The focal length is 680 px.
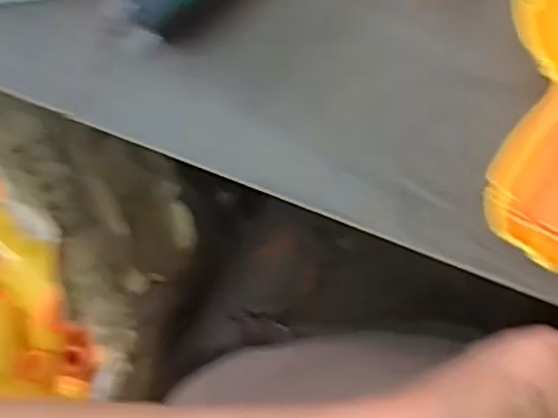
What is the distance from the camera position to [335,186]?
26.4 cm

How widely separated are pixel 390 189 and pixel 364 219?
0.015 m

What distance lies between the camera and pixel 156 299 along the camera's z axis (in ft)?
1.292

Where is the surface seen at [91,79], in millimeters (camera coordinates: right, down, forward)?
(-76, -53, 275)

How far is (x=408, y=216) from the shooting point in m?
0.256

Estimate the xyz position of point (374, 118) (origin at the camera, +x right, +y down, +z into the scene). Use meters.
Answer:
(0.037, -0.036, 0.263)

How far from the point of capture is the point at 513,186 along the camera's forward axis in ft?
0.748

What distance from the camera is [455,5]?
0.825 ft

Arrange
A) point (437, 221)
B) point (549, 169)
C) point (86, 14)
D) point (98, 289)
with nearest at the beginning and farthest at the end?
point (549, 169)
point (437, 221)
point (86, 14)
point (98, 289)

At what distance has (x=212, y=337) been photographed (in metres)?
0.368

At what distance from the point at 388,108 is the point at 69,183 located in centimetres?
20.4

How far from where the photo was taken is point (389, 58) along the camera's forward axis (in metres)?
0.260

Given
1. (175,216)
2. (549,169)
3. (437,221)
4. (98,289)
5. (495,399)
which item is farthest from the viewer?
(175,216)

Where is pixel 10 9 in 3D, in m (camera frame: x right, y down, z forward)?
(-0.112, -0.084, 0.285)

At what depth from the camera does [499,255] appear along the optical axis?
0.247 m

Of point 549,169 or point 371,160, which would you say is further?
point 371,160

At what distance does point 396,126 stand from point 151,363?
0.210 meters

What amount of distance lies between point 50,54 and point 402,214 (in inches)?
6.21

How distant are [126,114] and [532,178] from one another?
6.13 inches

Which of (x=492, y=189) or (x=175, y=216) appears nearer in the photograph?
(x=492, y=189)

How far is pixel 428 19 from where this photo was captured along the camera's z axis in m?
0.255

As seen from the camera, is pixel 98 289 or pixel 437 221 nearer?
pixel 437 221

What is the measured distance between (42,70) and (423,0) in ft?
0.514
